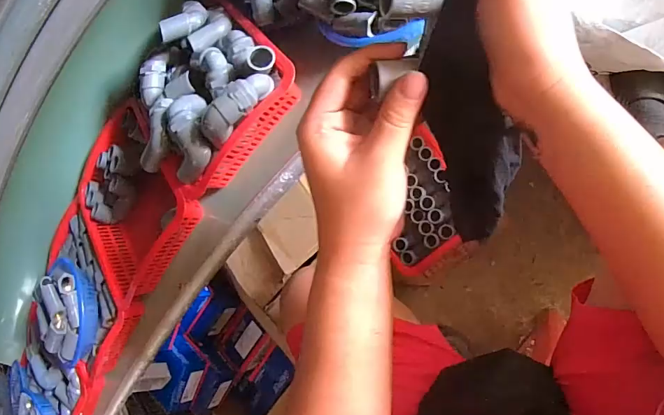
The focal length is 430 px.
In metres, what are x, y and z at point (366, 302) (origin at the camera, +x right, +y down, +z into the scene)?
(0.024, 0.068, 0.303)

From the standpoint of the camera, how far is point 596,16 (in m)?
0.61

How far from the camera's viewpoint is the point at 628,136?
7.94 inches

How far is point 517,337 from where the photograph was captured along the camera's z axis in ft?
2.93

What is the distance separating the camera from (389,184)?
26.8 centimetres

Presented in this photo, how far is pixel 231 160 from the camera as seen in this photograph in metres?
0.54

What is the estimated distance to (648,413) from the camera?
0.837 feet

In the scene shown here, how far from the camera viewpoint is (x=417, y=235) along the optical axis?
31.99 inches

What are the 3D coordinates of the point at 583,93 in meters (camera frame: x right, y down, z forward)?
(0.134, -0.070, 0.206)

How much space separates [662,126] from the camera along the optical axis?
567 millimetres

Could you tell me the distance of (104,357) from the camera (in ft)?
2.04

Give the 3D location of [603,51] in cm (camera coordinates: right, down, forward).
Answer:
(43.3, -29.3, 59.7)

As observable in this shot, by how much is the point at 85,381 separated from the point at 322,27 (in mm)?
662
